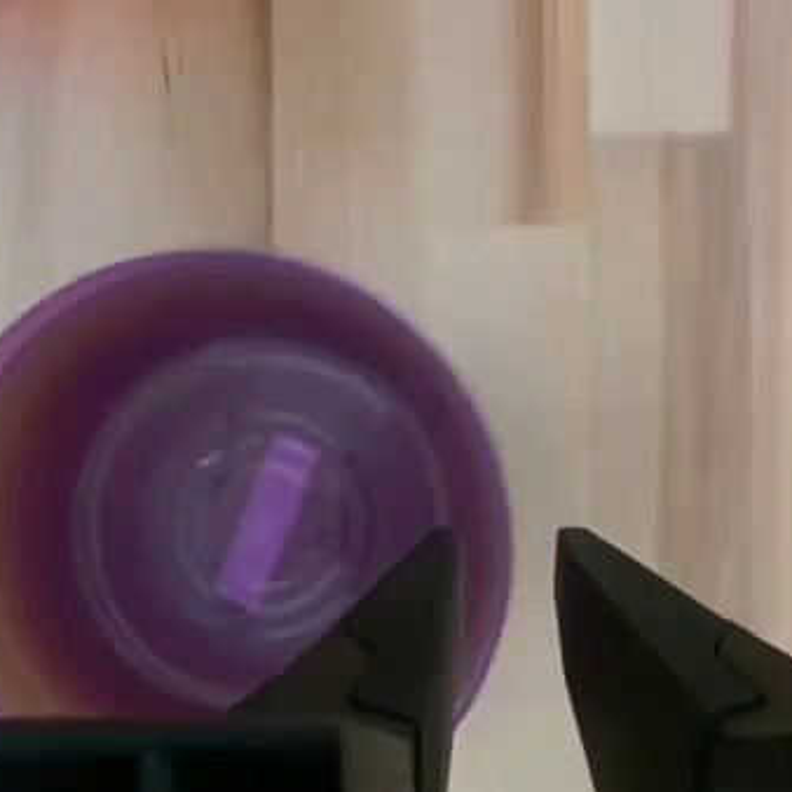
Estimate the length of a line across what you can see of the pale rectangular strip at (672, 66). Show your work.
Actual size ≈ 4.1 cm
Edge pixels: (591, 66), (729, 66)
Size in the image = 729 - 591 = 138 px
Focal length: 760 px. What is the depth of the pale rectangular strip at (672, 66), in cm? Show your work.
Depth = focal length × actual size / size in the image = 760 × 4.1 / 138 = 22.6 cm
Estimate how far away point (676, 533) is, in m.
0.223
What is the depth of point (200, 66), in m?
0.224
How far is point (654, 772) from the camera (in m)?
0.073
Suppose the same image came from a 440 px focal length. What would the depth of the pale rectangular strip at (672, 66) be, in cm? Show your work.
Depth = focal length × actual size / size in the image = 440 × 4.1 / 138 = 13.1 cm
